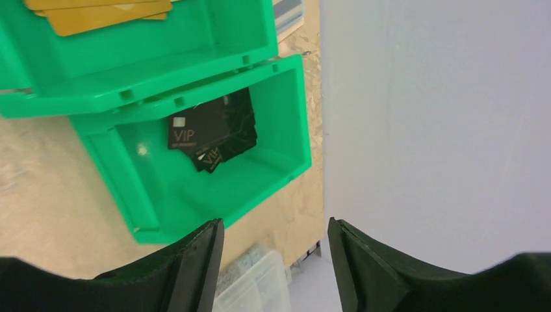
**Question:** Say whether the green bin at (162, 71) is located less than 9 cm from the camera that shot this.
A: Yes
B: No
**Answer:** B

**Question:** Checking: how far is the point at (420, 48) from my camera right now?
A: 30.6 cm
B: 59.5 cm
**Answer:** A

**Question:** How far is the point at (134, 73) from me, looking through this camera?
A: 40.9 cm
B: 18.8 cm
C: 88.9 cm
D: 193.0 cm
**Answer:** B

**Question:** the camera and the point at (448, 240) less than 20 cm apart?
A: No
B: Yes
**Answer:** A

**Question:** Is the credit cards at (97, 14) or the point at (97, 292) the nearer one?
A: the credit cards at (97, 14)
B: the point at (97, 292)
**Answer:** B

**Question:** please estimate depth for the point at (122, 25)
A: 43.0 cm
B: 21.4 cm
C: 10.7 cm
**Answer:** B

